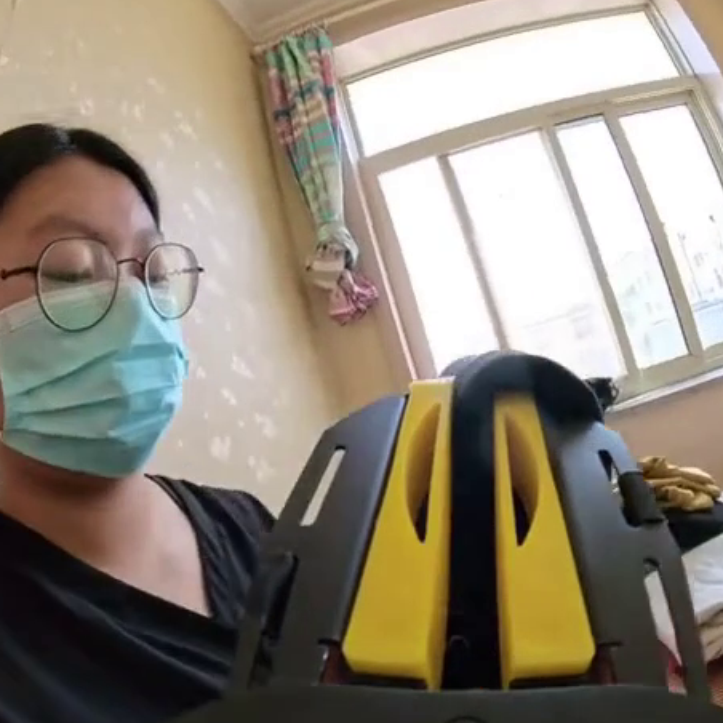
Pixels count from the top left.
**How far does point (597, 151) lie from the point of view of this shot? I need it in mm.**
Estimated at 1840 millimeters.

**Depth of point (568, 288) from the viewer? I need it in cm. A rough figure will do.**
That's 186 centimeters.

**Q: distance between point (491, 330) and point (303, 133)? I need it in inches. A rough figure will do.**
Somewhere around 49 inches.

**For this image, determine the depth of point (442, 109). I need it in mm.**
That's 2070 millimeters.

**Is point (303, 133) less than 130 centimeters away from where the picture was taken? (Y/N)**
N

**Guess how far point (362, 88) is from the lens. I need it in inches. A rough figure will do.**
The camera is 87 inches from point (362, 88).

